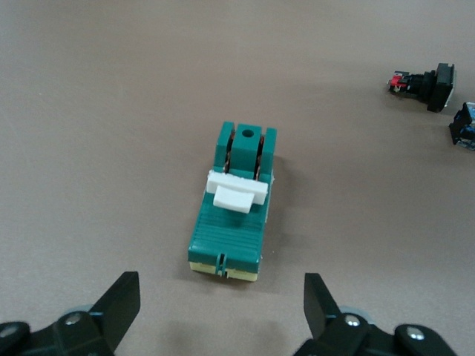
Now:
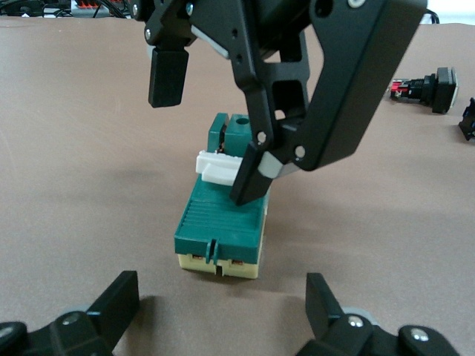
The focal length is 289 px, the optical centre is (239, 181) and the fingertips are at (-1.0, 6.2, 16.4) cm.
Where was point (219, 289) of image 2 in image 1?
[223, 290]
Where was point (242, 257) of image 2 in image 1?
[245, 268]
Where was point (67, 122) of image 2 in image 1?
[71, 108]
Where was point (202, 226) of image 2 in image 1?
[212, 240]
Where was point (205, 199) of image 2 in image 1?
[214, 213]
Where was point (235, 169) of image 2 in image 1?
[243, 193]
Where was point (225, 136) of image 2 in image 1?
[231, 148]
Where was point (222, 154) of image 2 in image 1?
[230, 175]
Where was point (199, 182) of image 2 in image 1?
[208, 196]
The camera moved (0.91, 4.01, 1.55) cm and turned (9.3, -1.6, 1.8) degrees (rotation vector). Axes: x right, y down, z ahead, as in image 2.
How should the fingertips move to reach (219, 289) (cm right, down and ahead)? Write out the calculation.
Same point in image 1: (223, 290)
Lens distortion: small
Corrected for the turn = (223, 290) rotated by (-9.3, 1.6, -1.8) degrees = (235, 348)
Disparity in y = 348 - 289 = 59 px
Pixels from centre = 348 - 181 = 167 px
Depth = (focal length * move down - pixels from centre * move ahead) / disparity = (289 * 4.01 - 167 * 1.55) / 59 = (1158.89 - 258.85) / 59 = 900.04 / 59 = 15.3 cm
Right of the camera = (x - centre x) * depth / focal length = (219 - 239) * 15.3 / 289 = -1.1 cm
Down from the camera = (y - centre y) * depth / focal length = (289 - 181) * 15.3 / 289 = 5.7 cm
From the fingertips = (right, down, depth) - fingertips = (-1.1, 5.7, 15.3) - (-1.0, 6.2, 16.4) = (-0.1, -0.5, -1.1) cm
Between the fingers? yes
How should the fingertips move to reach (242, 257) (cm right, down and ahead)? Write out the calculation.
Same point in image 1: (245, 268)
Lens distortion: small
Corrected for the turn = (245, 268) rotated by (-9.3, 1.6, -1.8) degrees = (257, 322)
Disparity in y = 322 - 257 = 65 px
Pixels from centre = 322 - 181 = 141 px
Depth = (focal length * move down - pixels from centre * move ahead) / disparity = (289 * 4.01 - 141 * 1.55) / 65 = (1158.89 - 218.55) / 65 = 940.34 / 65 = 14.5 cm
Right of the camera = (x - centre x) * depth / focal length = (242 - 239) * 14.5 / 289 = 0.2 cm
Down from the camera = (y - centre y) * depth / focal length = (257 - 181) * 14.5 / 289 = 3.8 cm
From the fingertips = (right, down, depth) - fingertips = (0.2, 3.8, 14.5) - (-1.0, 6.2, 16.4) = (1.2, -2.4, -1.9) cm
Between the fingers? no
